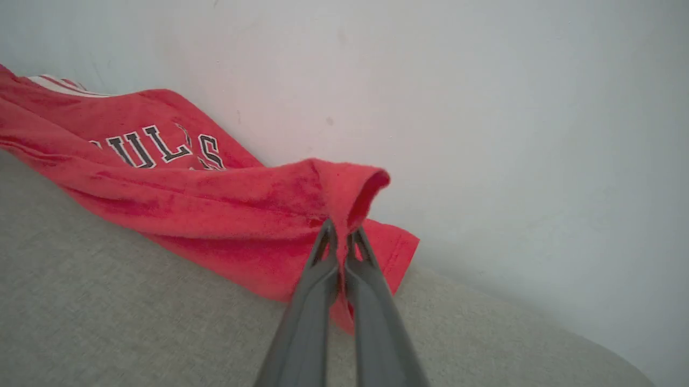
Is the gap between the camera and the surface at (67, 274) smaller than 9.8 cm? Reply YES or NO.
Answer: NO
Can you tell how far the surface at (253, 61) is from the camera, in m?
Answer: 0.307 m
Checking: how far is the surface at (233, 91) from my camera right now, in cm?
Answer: 33.9 cm
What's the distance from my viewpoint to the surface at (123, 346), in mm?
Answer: 122 mm
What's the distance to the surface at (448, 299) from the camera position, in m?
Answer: 0.188 m
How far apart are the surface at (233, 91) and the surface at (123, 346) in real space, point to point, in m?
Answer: 0.313 m
